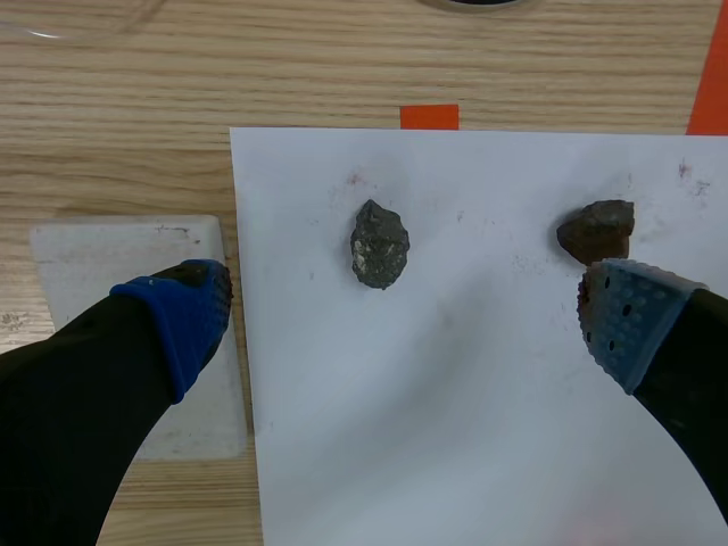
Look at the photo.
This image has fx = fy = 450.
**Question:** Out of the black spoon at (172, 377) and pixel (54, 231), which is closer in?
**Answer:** I can't find the black spoon in this picture.

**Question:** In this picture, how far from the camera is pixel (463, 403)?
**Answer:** The depth is 194 mm.

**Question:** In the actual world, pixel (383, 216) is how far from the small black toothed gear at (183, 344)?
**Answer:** I can't spot any small black toothed gear.

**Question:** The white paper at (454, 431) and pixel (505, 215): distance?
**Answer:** Looks like 98 mm.

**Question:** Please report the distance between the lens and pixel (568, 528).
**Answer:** It's about 224 mm away.

